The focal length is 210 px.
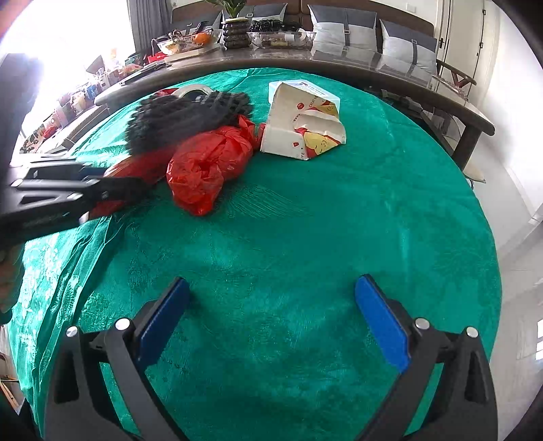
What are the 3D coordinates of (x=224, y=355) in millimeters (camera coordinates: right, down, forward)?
(-24, 67, 91)

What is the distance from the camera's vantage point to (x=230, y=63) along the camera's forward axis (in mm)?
376

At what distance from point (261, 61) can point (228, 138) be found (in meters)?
0.38

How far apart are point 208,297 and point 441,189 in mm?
228

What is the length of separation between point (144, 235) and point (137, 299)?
0.161 ft

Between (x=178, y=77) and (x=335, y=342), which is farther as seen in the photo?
(x=178, y=77)

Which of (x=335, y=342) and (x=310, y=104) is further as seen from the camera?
(x=310, y=104)

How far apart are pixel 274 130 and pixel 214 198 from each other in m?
0.08

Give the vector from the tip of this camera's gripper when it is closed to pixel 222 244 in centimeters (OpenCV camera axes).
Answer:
(-3.2, -2.4, 0.1)

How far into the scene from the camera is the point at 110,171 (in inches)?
5.04

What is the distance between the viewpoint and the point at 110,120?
0.962ft

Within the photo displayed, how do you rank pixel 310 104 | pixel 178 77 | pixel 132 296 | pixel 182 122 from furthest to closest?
pixel 178 77, pixel 310 104, pixel 182 122, pixel 132 296

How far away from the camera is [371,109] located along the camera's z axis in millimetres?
254

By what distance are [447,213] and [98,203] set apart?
291 millimetres

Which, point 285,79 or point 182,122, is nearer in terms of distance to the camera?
point 182,122

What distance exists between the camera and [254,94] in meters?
0.28

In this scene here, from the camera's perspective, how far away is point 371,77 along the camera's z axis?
34.1cm

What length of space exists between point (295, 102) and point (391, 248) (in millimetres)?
157

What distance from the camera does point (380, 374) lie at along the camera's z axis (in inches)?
3.12

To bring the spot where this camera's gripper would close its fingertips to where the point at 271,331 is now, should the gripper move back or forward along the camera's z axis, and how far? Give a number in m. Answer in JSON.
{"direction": "back", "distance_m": 0.031}

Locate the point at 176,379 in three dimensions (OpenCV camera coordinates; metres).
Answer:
(-0.050, 0.083, 0.080)

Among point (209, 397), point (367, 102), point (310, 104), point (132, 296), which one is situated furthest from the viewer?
point (367, 102)

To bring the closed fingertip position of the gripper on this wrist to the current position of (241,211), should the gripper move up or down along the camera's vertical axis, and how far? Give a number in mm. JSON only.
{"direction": "up", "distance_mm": 46}

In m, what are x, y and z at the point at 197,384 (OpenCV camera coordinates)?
(-0.038, 0.083, 0.080)

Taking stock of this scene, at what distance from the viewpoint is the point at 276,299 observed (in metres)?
0.11

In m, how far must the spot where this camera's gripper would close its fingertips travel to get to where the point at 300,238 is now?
0.03

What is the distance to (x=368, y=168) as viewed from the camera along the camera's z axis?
171mm
